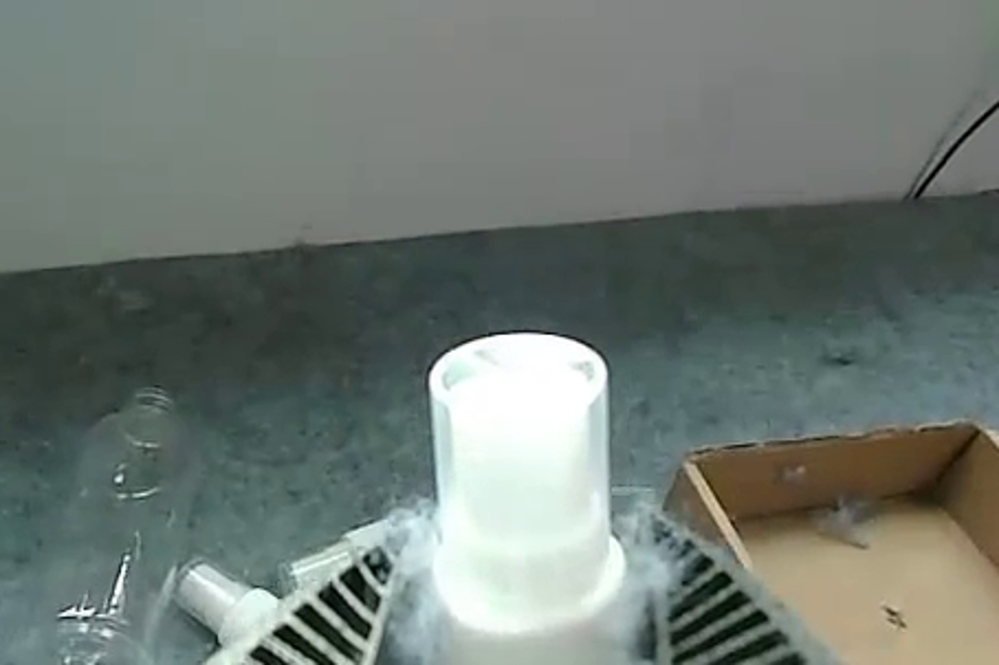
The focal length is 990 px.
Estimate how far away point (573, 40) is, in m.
0.471
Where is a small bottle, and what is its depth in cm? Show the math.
Position in the image: (119, 558)
Edge pixels: (62, 539), (181, 560)
Size in the image = sqrt((181 - 62)^2 + (560 - 539)^2) = 121 px
True size ≈ 4.1 cm
Distance = focal length * true size / size in the image = 990 * 4.1 / 121 = 33.5 cm
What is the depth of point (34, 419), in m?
0.380
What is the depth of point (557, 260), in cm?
52.3
